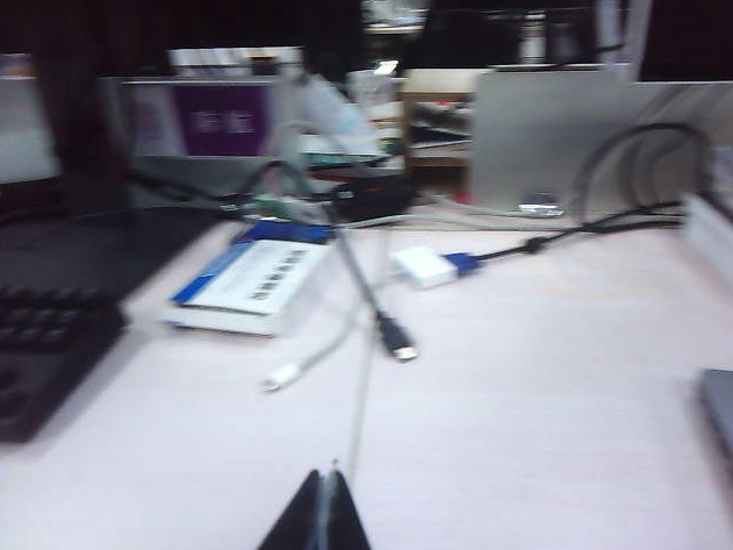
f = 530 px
**Question:** how far away is the black keyboard @ (42, 348) from the camera in this shot
Answer in centimetres. Round it. Return JSON.
**Answer:** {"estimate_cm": 38}

**Question:** Depth of the blue-white box @ (257, 278) from the viewer (centimetres)? Round it. Return JSON.
**Answer:** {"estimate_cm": 47}

**Question:** How far does the point at (33, 91) lie from the point of view of this shot (centimetres)? Round it. Return JSON.
**Answer:** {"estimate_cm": 56}

**Question:** Next, the distance between the black keyboard @ (42, 348) and the blue-white box @ (257, 278). Answer in centimetres. Round it. Return JSON.
**Answer:** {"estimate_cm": 17}

**Question:** distance camera the point at (270, 215)
Answer in centimetres. Round it. Return JSON.
**Answer:** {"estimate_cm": 64}

